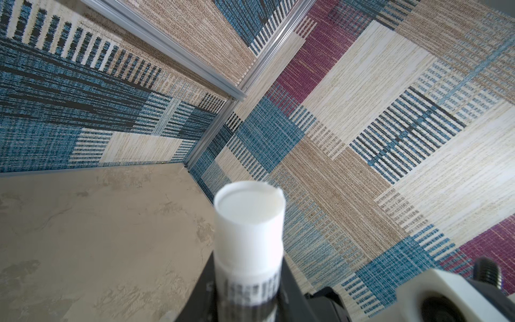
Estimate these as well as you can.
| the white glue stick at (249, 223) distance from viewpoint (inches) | 2 |
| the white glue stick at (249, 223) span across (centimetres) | 2 |
